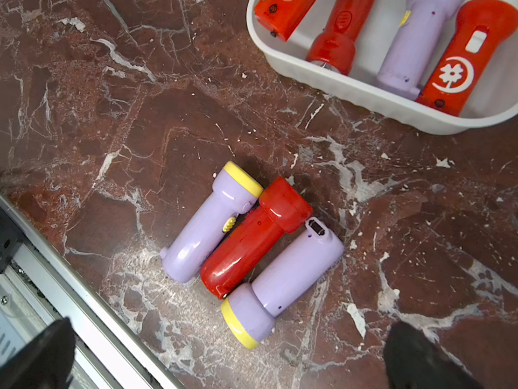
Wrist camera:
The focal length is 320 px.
(1) After a 200mm push forward along its pointing axis, is the end effector still shy of the red flashlight near (347, 19)?
Solution: yes
(2) In the gripper's frame of reference, is the red flashlight near (347, 19) up or down from the jaws' axis, and how much in millimeters?
Solution: up: 61mm
(3) Does the red flashlight near (347, 19) lie left or right of the jaws?
Solution: right
(4) What's the distance between the gripper's fingertips and the white storage box near (370, 101) in millimeters?
Solution: approximately 256mm
